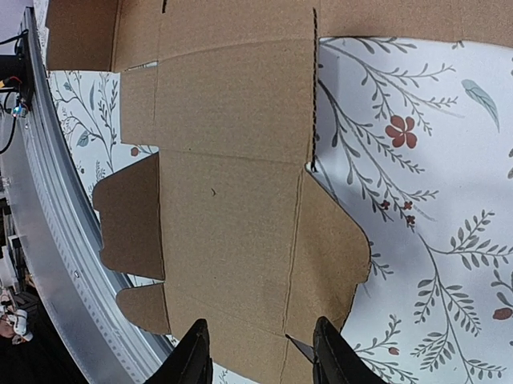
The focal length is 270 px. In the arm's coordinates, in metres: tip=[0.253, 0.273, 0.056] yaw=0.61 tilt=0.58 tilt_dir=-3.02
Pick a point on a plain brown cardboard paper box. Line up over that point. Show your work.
Plain brown cardboard paper box: at (260, 256)
Going straight down, the gripper lands at: (305, 281)
Offset right in the picture ≈ -0.026 m
Offset up in the picture ≈ 0.008 m
Picture right, in the arm's axes = (cos(yaw), sin(yaw)) = (cos(0.61), sin(0.61)) = (0.820, 0.573)
Picture up, in the arm's axes = (-sin(yaw), cos(yaw)) = (-0.573, 0.820)
Move = offset right · picture right + offset up · picture up = -0.026 · (0.820, 0.573) + 0.008 · (-0.573, 0.820) = (-0.026, -0.008) m
New position = tip + move = (0.253, 0.273) + (-0.026, -0.008) = (0.227, 0.265) m
Distance to move = √((-0.026)² + (-0.008)²) = 0.027 m
Lined up to begin with (within 0.02 m)? 0.027 ≥ 0.02, so no
